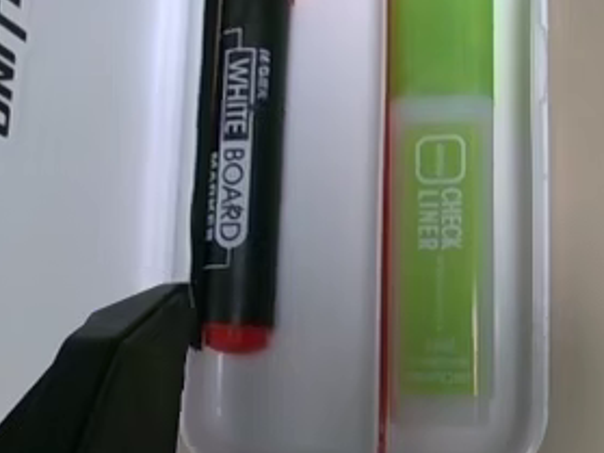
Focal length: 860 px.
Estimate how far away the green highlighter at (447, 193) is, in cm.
20.2
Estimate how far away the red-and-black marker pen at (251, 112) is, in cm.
21.2
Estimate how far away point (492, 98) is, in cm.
20.9
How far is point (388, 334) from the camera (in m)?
0.20
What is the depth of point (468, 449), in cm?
20.1
